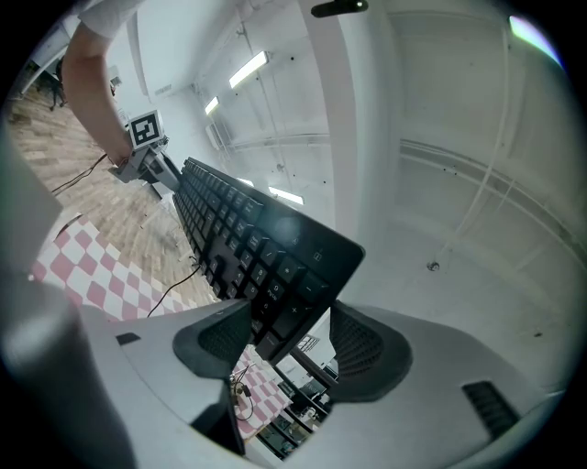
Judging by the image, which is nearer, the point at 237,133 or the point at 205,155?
the point at 237,133

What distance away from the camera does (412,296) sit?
283.1 cm

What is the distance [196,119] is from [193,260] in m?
5.218

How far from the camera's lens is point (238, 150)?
4.682 m

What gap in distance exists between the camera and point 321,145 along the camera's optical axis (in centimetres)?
236.9

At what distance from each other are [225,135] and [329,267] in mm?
6328

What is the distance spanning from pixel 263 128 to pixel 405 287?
5.600m

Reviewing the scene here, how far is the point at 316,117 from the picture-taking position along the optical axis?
201.3 cm

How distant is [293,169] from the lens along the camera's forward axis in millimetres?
3689

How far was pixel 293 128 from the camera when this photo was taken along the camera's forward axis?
2.483 metres

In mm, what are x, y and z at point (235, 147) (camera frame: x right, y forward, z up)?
(-2147, 4629, 3288)

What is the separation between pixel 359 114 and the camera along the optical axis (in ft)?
2.184

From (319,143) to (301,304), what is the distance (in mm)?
2942

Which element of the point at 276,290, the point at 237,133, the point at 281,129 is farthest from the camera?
the point at 237,133

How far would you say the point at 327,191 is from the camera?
134.09 inches

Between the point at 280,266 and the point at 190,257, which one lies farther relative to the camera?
the point at 190,257

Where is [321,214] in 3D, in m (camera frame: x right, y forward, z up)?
(0.949, 4.246, 0.576)

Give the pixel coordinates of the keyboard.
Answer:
[257, 246]
